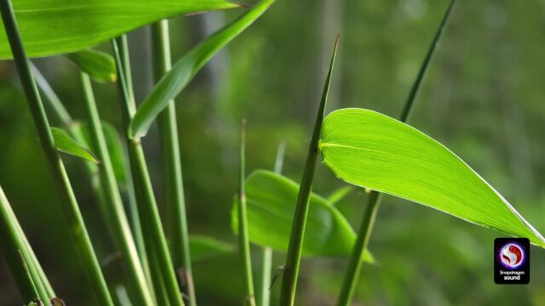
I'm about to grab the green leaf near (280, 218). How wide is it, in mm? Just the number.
48
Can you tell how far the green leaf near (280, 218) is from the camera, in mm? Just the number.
601
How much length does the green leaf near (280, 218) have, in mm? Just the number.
100
